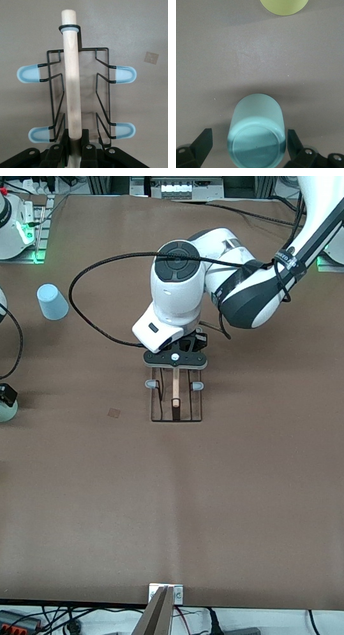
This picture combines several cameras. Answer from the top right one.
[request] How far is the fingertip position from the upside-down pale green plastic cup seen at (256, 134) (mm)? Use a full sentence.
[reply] The gap from the gripper tips to the upside-down pale green plastic cup seen at (256, 134) is around 46 mm.
